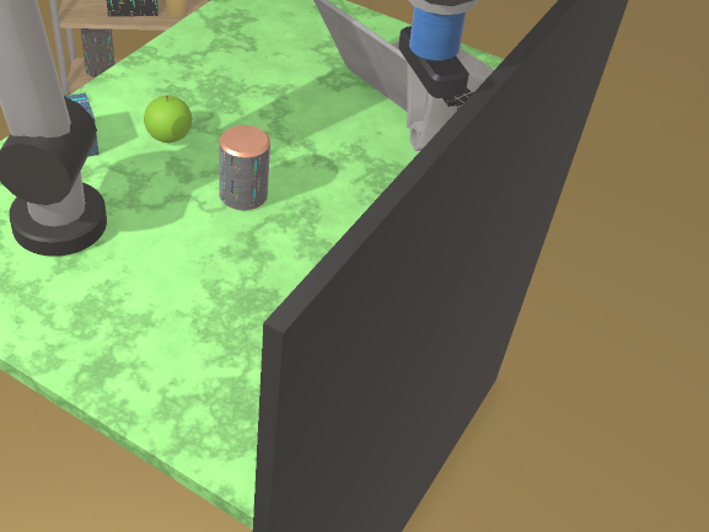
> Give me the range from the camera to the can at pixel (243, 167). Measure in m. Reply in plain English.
It's 1.3 meters away.
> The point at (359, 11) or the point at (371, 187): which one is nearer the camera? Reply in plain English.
The point at (371, 187) is the nearer one.
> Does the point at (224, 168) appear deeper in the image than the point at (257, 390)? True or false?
True.
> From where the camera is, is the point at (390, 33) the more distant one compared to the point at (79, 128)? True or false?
True.
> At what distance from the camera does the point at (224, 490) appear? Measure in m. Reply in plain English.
Approximately 1.0 meters.
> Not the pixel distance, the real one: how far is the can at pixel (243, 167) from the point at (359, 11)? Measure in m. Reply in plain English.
About 0.6 meters apart.
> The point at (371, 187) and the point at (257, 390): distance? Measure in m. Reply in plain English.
It's about 0.4 meters.
